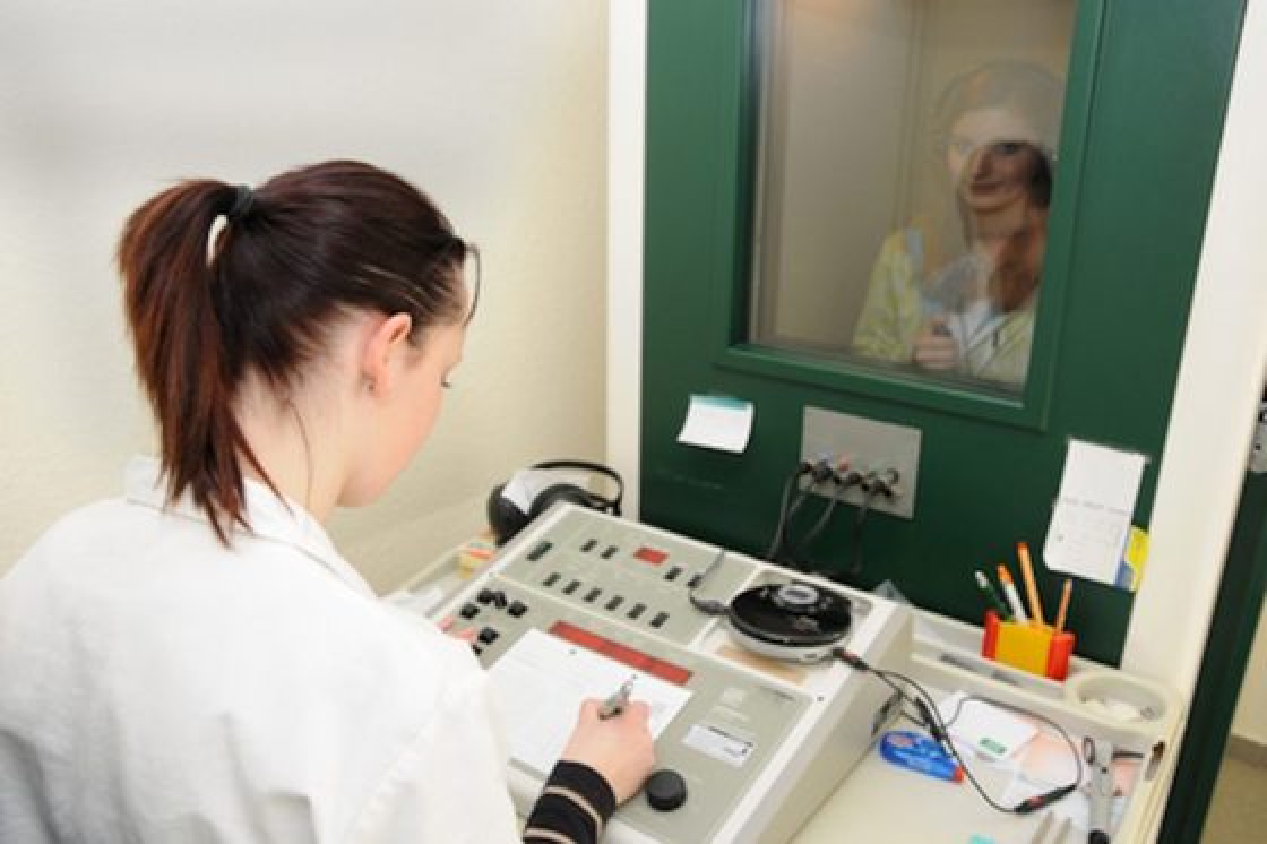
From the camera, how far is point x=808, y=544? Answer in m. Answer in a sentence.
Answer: The depth of point x=808, y=544 is 1.69 meters.
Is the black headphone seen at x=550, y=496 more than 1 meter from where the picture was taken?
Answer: Yes.
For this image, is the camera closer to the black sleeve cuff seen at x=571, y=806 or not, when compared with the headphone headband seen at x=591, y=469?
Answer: Yes.
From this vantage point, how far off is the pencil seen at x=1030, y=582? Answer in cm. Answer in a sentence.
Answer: The distance between the lens and the pencil seen at x=1030, y=582 is 150 centimeters.
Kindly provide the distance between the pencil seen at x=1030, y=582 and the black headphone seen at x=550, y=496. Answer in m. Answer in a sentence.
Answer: The distance of the pencil seen at x=1030, y=582 from the black headphone seen at x=550, y=496 is about 0.61 meters.
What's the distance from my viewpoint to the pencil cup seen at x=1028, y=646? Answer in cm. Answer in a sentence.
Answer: From the lens, the pencil cup seen at x=1028, y=646 is about 149 centimeters away.
